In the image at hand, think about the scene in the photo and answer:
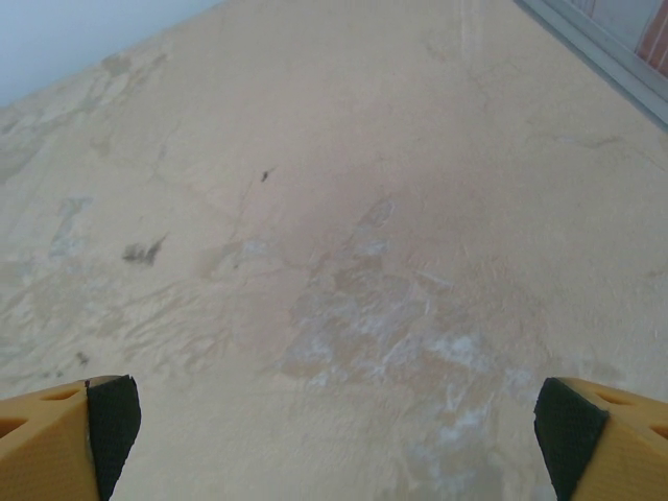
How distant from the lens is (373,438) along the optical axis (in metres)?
0.19

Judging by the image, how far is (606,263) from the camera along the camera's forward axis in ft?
0.65

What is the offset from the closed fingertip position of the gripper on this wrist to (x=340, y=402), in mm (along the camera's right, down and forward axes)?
(4, 41, 106)

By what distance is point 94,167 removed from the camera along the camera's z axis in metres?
0.34

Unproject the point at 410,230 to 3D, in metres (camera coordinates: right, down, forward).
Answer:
(0.045, -0.010, 0.235)

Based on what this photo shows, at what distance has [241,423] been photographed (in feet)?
0.68

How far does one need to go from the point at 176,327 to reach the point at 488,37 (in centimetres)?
29.1

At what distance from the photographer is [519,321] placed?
0.20 m

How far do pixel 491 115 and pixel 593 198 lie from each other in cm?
8.2

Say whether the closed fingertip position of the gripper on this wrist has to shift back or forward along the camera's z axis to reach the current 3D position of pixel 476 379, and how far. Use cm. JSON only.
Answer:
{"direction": "forward", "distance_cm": 9.5}

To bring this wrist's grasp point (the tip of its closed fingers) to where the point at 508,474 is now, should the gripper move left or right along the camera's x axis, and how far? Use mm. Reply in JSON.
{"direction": "right", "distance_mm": 73}

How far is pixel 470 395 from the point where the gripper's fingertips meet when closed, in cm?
11.7

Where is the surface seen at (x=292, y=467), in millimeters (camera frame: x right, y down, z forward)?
(-18, 103, 192)

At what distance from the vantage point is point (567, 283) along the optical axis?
0.20 m

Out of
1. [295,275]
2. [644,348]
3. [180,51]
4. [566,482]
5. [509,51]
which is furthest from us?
[180,51]

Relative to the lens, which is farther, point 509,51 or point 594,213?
point 509,51

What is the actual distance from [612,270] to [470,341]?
0.08 m

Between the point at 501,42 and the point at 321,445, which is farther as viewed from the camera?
the point at 501,42

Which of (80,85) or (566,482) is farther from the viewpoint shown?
(80,85)

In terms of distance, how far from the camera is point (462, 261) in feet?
0.71

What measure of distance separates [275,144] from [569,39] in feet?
0.72

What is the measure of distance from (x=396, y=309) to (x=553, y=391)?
12.9cm

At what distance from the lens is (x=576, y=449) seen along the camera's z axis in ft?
0.26

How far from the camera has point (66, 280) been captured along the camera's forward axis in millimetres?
288

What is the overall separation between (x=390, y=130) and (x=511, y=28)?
12.0cm

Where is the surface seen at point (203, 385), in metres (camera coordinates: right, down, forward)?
(-0.070, 0.075, 0.223)

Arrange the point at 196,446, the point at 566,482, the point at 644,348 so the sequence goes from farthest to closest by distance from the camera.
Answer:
the point at 196,446 > the point at 644,348 > the point at 566,482
